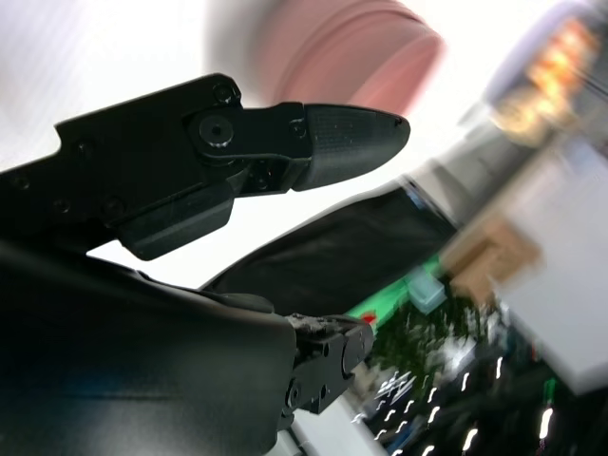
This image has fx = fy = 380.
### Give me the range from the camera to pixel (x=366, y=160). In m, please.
0.10 m.

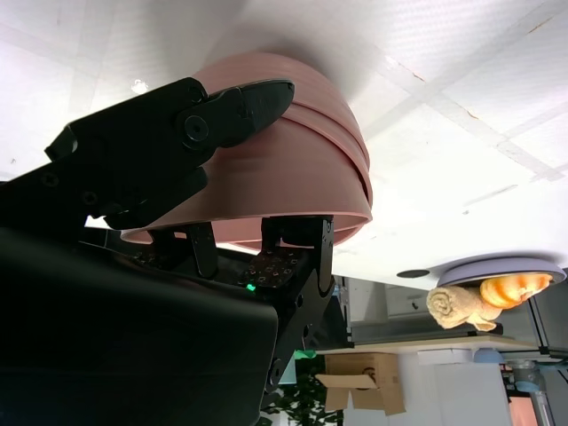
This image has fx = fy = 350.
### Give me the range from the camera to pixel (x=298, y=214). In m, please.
0.12 m.

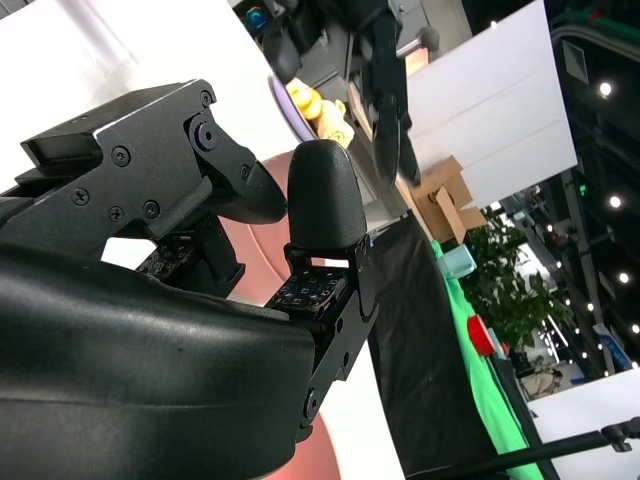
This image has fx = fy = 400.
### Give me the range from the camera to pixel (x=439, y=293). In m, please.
1.03 m.

